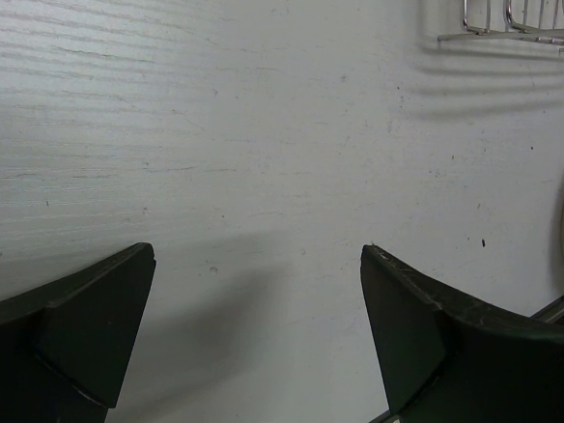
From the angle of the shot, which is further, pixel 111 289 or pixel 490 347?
pixel 111 289

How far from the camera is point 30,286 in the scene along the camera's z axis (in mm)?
123

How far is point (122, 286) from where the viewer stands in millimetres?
120

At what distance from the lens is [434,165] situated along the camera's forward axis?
0.27 m

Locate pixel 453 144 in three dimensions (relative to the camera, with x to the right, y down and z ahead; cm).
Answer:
(12.7, -5.0, 28.4)

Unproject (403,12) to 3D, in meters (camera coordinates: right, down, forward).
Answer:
(0.072, -0.119, 0.227)

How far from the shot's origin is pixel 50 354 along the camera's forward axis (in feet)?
0.27

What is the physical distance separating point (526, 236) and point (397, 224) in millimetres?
235

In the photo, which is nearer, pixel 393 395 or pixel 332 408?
pixel 393 395

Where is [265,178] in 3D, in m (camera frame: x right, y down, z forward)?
(-0.008, -0.016, 0.179)

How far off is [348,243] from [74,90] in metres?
0.16

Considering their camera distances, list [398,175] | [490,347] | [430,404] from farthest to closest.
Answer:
[398,175] > [430,404] > [490,347]

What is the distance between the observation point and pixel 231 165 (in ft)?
0.54

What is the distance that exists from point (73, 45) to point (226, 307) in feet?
0.40

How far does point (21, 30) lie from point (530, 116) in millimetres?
410

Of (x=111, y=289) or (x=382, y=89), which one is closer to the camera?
(x=111, y=289)

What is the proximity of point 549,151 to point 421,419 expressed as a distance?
1.384 feet

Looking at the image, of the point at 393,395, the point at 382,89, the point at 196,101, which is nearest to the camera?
the point at 393,395

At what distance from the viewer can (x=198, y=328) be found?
0.546 feet

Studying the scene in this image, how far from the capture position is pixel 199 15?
5.81 inches

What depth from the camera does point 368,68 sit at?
0.701 ft

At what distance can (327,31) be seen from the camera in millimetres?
191
